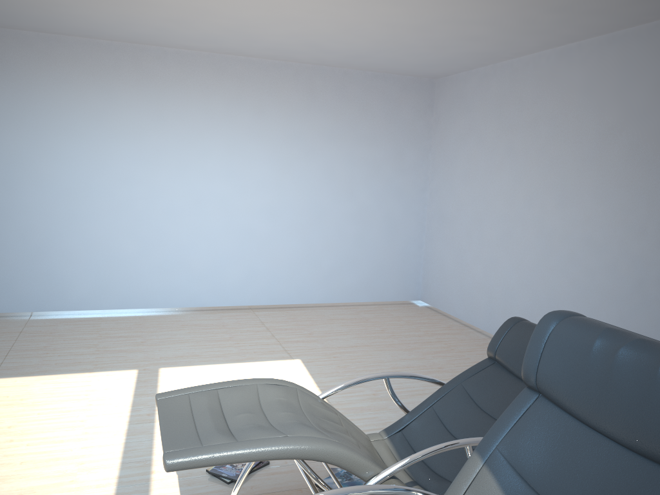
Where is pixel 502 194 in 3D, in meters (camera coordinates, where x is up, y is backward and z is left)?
(0.55, -6.02, -1.82)

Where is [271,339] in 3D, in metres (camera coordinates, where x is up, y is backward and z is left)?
(-0.92, -5.71, 0.59)

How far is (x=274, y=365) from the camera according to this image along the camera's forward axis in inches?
196

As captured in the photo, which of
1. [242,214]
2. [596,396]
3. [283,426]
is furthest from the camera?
[242,214]

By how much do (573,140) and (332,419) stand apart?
3.70 m

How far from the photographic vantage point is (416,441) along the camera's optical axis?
9.22ft

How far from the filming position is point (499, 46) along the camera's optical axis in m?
5.36

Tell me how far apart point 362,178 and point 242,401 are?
5.02m

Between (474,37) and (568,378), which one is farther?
(474,37)

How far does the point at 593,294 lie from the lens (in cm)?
485

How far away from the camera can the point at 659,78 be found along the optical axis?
426 cm

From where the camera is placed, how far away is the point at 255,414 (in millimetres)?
2362

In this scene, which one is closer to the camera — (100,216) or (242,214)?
(100,216)

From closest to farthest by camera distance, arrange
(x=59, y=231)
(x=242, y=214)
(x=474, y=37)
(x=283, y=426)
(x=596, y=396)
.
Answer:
(x=596, y=396) → (x=283, y=426) → (x=474, y=37) → (x=59, y=231) → (x=242, y=214)

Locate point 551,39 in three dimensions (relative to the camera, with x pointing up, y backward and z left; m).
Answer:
(1.82, -5.00, -1.94)

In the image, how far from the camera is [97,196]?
6.18 metres

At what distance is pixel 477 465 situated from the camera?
1.90 meters

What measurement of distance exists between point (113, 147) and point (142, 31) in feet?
4.27

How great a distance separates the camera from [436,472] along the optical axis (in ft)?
8.48

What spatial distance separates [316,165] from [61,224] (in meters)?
2.93

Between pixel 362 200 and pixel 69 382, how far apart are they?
407 centimetres

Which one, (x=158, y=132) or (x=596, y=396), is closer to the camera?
(x=596, y=396)

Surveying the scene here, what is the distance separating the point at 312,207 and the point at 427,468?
4677 millimetres
